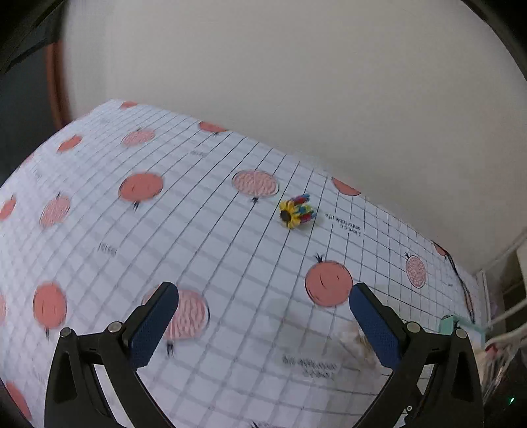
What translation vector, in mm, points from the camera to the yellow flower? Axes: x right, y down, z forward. [40, -18, 244]
